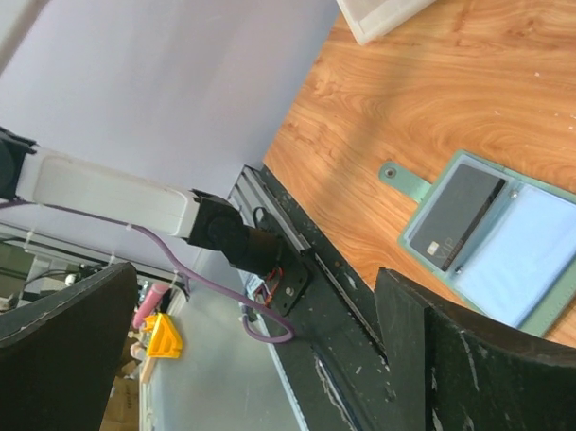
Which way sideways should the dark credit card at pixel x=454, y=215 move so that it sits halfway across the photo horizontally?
Left
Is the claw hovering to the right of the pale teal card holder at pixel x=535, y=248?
Nope
